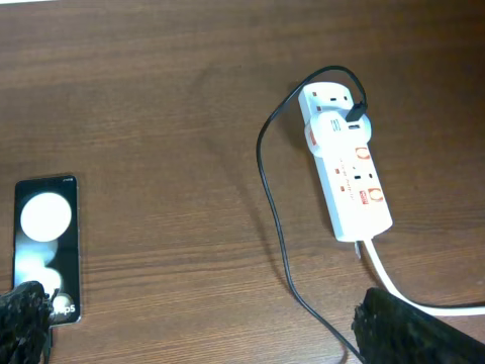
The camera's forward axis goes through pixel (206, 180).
What are the camera-frame x, y, z coordinates of the phone, in centimetres? The axes are x right, y up, z forward. Answer: (-18.8, -2.3, 38.3)
camera frame is x right, y up, z forward. where is the white plug adapter, in centimetres? Answer: (15.1, 5.0, 37.5)
